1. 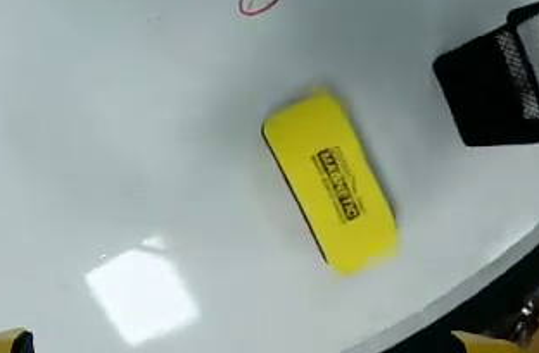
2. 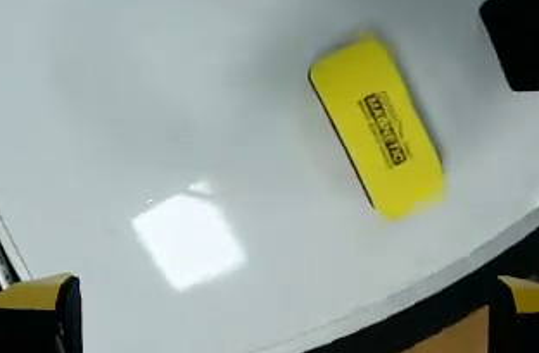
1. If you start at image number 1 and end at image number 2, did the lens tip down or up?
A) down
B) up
A)
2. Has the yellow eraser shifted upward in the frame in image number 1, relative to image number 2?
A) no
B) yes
A)
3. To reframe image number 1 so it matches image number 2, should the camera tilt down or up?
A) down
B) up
A)
